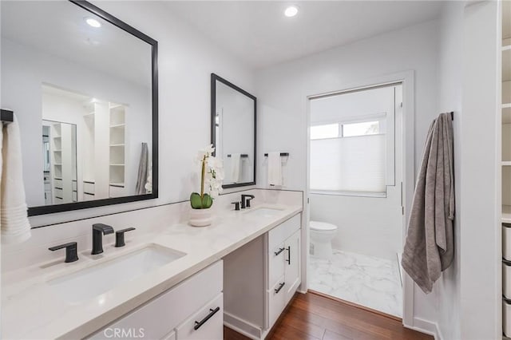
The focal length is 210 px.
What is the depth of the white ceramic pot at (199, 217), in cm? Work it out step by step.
Endpoints: (189, 217), (212, 217)
True size: about 16.2 cm
Size in pixels = 212 - 189 = 23 px
Depth = focal length * true size / size in pixels = 210 * 16.2 / 23 = 147.9 cm
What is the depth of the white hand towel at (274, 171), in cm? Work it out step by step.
Endpoints: (274, 151), (275, 186)
True size: about 37.3 cm
Size in pixels = sqrt((275 - 274)^2 + (186 - 151)^2) = 35 px
Depth = focal length * true size / size in pixels = 210 * 37.3 / 35 = 223.8 cm
